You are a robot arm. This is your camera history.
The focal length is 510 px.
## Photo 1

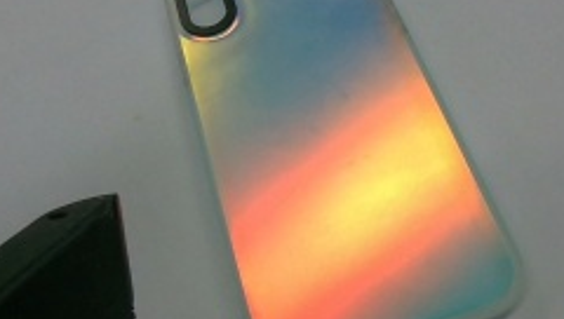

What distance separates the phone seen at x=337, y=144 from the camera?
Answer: 163 millimetres
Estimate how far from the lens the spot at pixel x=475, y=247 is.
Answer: 142 millimetres
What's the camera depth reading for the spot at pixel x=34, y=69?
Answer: 189 millimetres
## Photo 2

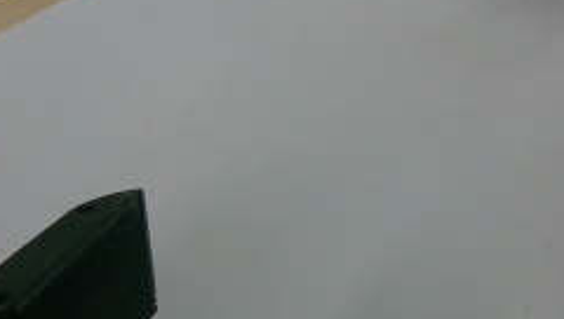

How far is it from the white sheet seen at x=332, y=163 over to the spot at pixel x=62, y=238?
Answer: 179 millimetres
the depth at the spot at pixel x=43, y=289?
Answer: 67 millimetres
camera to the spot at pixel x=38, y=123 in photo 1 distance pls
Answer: 178 millimetres
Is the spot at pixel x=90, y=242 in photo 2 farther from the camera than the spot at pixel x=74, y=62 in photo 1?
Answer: nope
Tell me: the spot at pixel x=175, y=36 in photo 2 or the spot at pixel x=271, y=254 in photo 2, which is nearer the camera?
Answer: the spot at pixel x=271, y=254 in photo 2
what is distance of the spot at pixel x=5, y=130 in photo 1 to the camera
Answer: 178 millimetres
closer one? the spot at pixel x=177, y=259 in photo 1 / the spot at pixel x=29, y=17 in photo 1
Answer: the spot at pixel x=177, y=259 in photo 1
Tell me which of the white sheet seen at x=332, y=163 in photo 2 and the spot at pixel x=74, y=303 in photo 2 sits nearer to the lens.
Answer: the spot at pixel x=74, y=303 in photo 2
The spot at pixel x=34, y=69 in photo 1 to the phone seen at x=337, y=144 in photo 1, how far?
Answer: 111 millimetres
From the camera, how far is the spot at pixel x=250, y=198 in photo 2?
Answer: 241 millimetres
